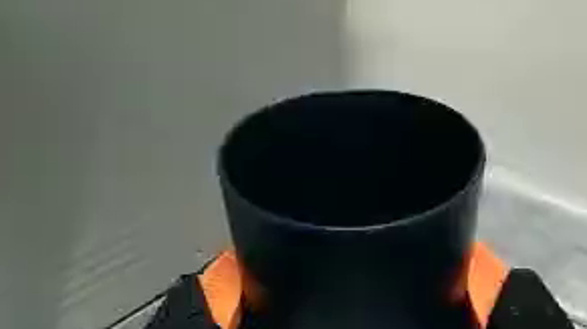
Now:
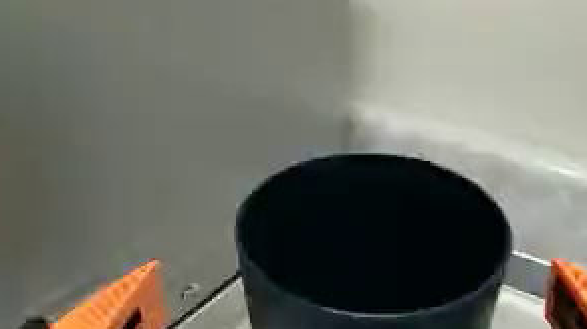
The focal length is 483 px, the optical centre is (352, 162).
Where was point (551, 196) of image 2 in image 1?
[502, 208]
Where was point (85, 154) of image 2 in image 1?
[129, 138]
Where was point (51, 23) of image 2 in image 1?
[118, 42]
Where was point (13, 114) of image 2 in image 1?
[85, 105]
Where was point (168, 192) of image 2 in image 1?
[185, 175]
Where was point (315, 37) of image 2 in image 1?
[311, 61]
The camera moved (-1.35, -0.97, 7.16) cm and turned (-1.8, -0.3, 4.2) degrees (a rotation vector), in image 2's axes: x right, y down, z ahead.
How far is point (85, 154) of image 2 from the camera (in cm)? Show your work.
Match in image 1: (129, 138)
Lens distortion: small
With the camera's turn undone = (129, 138) rotated by (1.8, 0.3, -4.2) degrees = (130, 139)
Shift in x = 130 − 85 = 45 px
Pixels from centre = 130 − 352 = -222 px
Depth = (focal length × move right − pixels from centre × move ahead) / shift = (483 × (-1.35) − (-222) × 7.16) / 45 = (-652.05 − (-1589.52)) / 45 = 937.47 / 45 = 20.8 cm
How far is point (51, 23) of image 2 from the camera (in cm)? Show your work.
Match in image 1: (118, 42)
Lens distortion: small
With the camera's turn undone = (118, 42) rotated by (1.8, 0.3, -4.2) degrees = (111, 44)
Shift in x = 111 − 51 = 60 px
Pixels from centre = 111 − 352 = -241 px
Depth = (focal length × move right − pixels from centre × move ahead) / shift = (483 × (-1.35) − (-241) × 7.16) / 60 = (-652.05 − (-1725.56)) / 60 = 1073.51 / 60 = 17.9 cm
